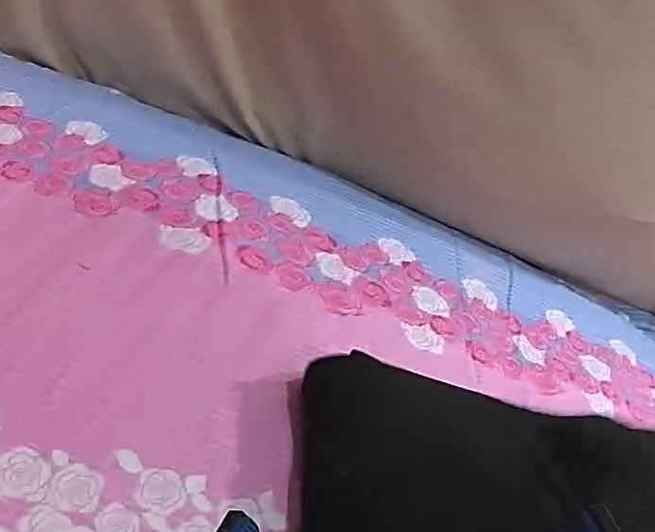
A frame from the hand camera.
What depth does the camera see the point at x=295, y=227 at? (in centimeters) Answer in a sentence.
The estimated depth of the point at x=295, y=227 from the camera is 48.9 centimeters.
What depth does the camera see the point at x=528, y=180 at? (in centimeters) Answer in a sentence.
The estimated depth of the point at x=528, y=180 from the camera is 51.6 centimeters.
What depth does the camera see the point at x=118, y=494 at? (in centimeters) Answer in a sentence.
The estimated depth of the point at x=118, y=494 from the camera is 23.1 centimeters.
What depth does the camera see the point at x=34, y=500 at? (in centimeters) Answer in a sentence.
The estimated depth of the point at x=34, y=500 from the camera is 20.9 centimeters.
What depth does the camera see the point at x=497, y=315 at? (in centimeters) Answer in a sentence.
The estimated depth of the point at x=497, y=315 from the camera is 53.1 centimeters.
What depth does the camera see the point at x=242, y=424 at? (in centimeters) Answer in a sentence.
The estimated depth of the point at x=242, y=424 from the camera is 29.6 centimeters.
